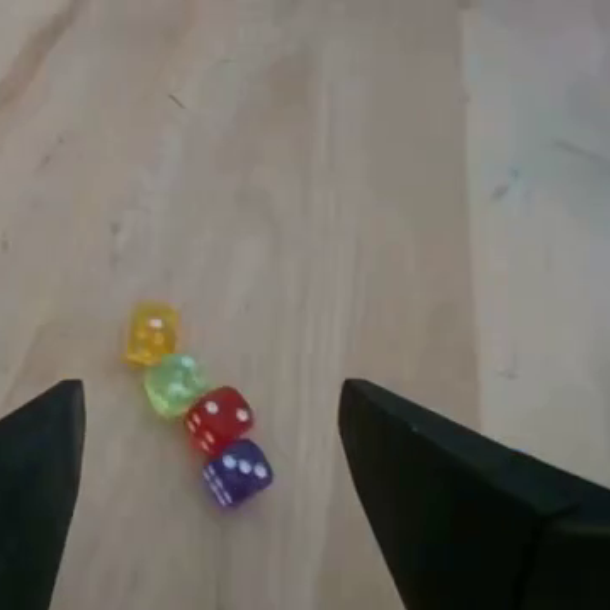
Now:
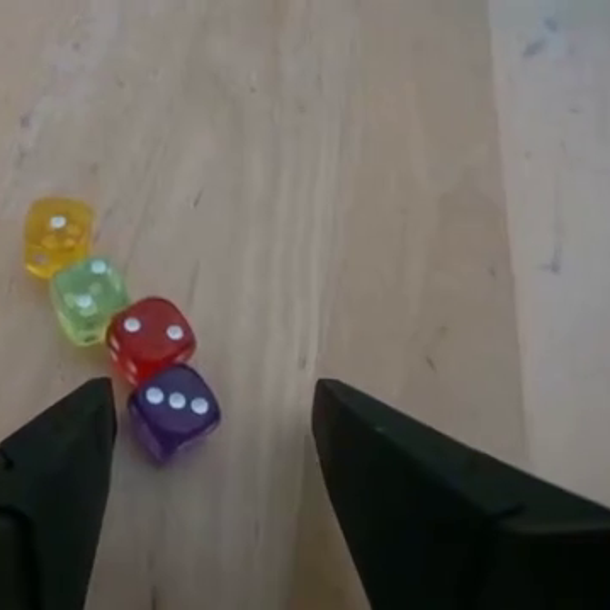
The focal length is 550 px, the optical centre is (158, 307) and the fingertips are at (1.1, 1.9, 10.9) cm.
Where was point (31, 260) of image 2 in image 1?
[132, 351]
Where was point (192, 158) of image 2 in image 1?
[244, 269]
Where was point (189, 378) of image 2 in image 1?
[250, 449]
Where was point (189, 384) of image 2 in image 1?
[251, 454]
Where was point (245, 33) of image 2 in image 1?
[284, 163]
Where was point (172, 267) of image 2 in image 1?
[231, 359]
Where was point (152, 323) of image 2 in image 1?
[225, 406]
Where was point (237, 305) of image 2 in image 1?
[279, 392]
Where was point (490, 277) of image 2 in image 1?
[463, 382]
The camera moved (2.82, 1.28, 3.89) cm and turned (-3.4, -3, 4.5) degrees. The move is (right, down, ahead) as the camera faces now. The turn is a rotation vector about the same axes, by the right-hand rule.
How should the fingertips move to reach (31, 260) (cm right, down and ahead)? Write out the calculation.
In image 1: (132, 351)
Lens distortion: small
Without the rotation = (132, 351) rotated by (3.4, 3, -4.5) degrees = (163, 319)
Shift in x = 163 - 31 = 132 px
Pixels from centre = 163 - 158 = 5 px
Depth = (focal length * move right - pixels from centre * move ahead) / shift = (550 * 2.82 - 5 * 3.89) / 132 = (1551 - 19.45) / 132 = 1531.55 / 132 = 11.6 cm
Right of the camera = (x - centre x) * depth / focal length = (31 - 158) * 11.6 / 550 = -2.7 cm
Down from the camera = (y - centre y) * depth / focal length = (260 - 307) * 11.6 / 550 = -1.0 cm
Offset = (right, down, depth) - fingertips = (-2.7, -1.0, 11.6) - (1.1, 1.9, 10.9) = (-3.8, -2.9, 0.7) cm
Would closing now pinch that exact spot? no
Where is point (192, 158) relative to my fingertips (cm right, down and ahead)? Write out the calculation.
In image 1: (244, 269)
Lens distortion: small
Without the rotation = (244, 269) rotated by (3.4, 3, -4.5) degrees = (270, 228)
Shift in x = 270 - 192 = 78 px
Pixels from centre = 270 - 158 = 112 px
Depth = (focal length * move right - pixels from centre * move ahead) / shift = (550 * 2.82 - 112 * 3.89) / 78 = (1551 - 435.68) / 78 = 1115.32 / 78 = 14.3 cm
Right of the camera = (x - centre x) * depth / focal length = (192 - 158) * 14.3 / 550 = 0.9 cm
Down from the camera = (y - centre y) * depth / focal length = (158 - 307) * 14.3 / 550 = -3.9 cm
Offset = (right, down, depth) - fingertips = (0.9, -3.9, 14.3) - (1.1, 1.9, 10.9) = (-0.2, -5.8, 3.4) cm
Would closing now pinch that exact spot? no
